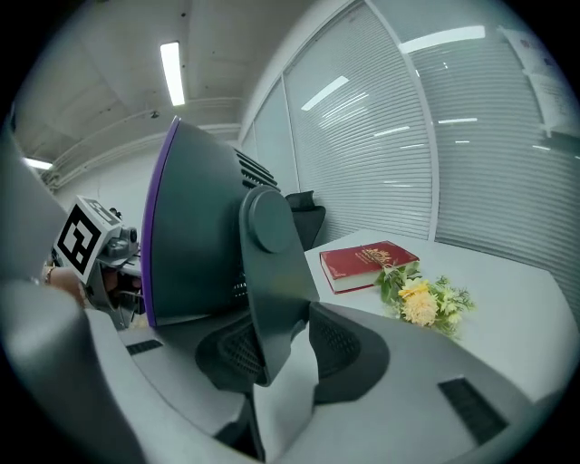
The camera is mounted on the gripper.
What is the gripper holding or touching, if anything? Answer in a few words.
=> a dark grey object with a purple edge
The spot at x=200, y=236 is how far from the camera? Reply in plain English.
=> The image puts the spot at x=200, y=236 at a depth of 6.1 centimeters.
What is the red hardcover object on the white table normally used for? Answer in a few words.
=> reading
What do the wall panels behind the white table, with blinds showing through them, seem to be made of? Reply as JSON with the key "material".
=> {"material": "glass"}
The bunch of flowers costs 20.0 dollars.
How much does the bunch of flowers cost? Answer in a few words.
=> 20.0 dollars
